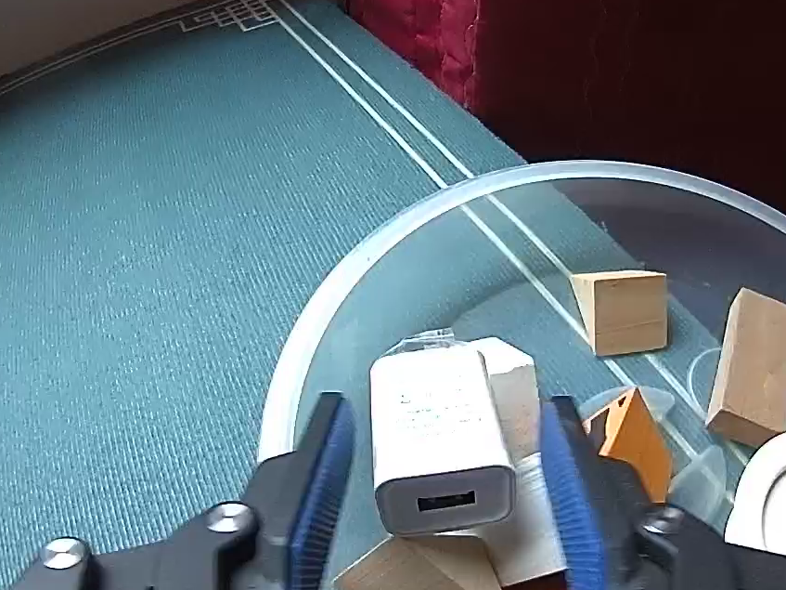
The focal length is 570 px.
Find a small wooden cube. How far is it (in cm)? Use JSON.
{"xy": [624, 308], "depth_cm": 19.6}
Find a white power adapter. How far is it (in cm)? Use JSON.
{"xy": [443, 467], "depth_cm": 10.3}
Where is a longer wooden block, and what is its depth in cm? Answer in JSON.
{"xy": [432, 589], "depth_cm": 11.3}
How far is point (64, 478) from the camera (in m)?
0.15
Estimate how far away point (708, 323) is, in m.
0.21
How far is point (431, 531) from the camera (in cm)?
11.2
